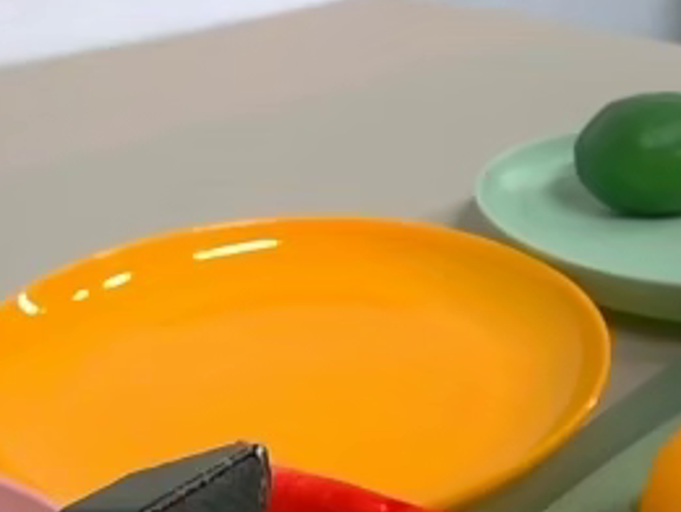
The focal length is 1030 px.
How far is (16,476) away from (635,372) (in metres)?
0.186

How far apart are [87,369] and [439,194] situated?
0.675 ft

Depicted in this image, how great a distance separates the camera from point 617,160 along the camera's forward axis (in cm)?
44.7

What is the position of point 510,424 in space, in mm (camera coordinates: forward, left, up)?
(293, -49, -49)

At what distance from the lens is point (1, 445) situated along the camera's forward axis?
0.295 meters

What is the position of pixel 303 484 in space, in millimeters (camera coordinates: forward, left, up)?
(161, 6, -36)

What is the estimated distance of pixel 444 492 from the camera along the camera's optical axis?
0.845 ft

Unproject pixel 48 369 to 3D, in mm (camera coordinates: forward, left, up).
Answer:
(338, 89, -36)

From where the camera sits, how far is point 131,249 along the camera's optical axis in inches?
15.45

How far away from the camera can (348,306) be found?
0.380 m

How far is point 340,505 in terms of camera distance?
0.156m

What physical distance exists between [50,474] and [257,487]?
0.200 meters

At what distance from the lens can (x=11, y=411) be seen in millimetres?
312

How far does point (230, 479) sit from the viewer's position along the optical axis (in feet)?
0.304

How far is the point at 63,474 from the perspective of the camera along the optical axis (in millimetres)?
284

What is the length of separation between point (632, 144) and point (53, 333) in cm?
24.7
